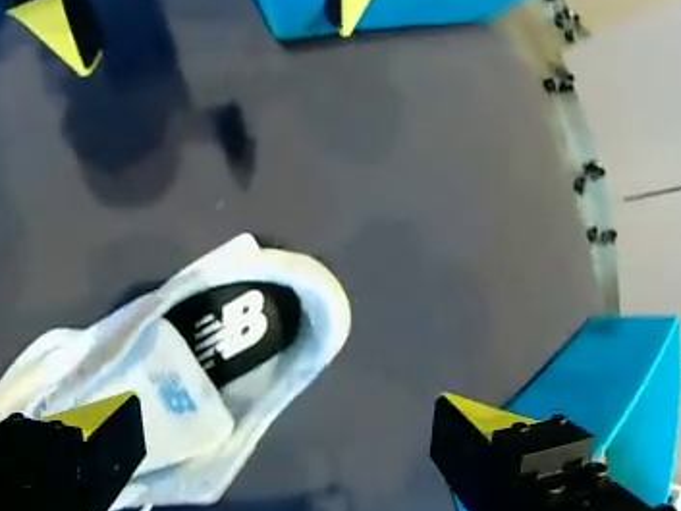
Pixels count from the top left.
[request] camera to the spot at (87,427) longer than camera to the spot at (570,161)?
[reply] no
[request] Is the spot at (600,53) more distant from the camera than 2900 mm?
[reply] no
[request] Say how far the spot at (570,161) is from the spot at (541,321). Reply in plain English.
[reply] About 1747 mm.
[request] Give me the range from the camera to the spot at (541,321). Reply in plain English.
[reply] Close to 425 mm.
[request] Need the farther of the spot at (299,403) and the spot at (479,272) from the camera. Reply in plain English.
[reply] The spot at (479,272) is deeper.
